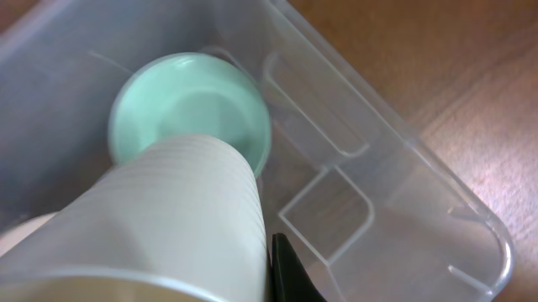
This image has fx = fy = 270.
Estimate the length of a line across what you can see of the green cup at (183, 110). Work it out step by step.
True size ≈ 12.2 cm
Endpoints: (113, 104), (269, 118)
Apparent size = √((269 - 113)² + (118 - 104)²) = 157 px
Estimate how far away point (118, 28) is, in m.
0.28
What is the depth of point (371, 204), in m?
0.28
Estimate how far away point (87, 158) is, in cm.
27.4
